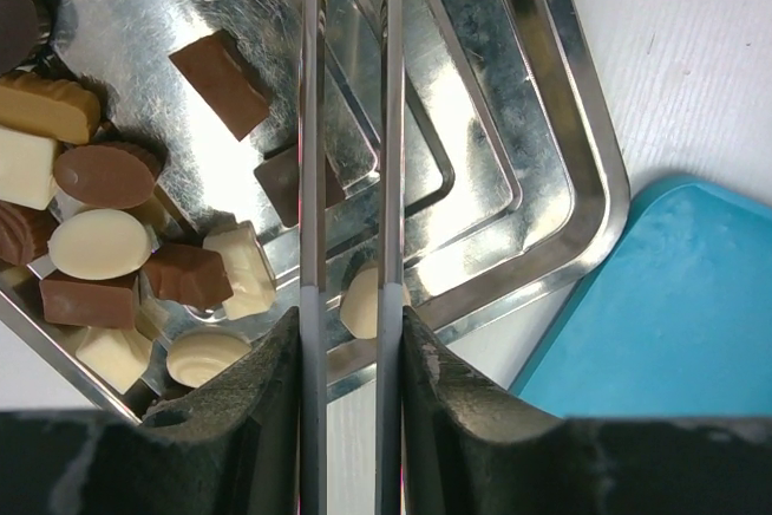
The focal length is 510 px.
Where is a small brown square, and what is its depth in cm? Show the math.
Location: (209, 60)
Endpoints: (195, 41), (261, 120)
Size in the image = √((261 − 195)² + (120 − 41)²) = 103 px
Real size ≈ 3.3 cm
Distance = focal length × real size / size in the image = 510 × 3.3 / 103 = 16.3 cm
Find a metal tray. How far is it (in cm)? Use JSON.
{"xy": [515, 173], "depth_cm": 21.8}
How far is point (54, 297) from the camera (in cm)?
20.4
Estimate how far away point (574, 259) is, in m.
0.229
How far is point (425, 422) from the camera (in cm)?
7.5
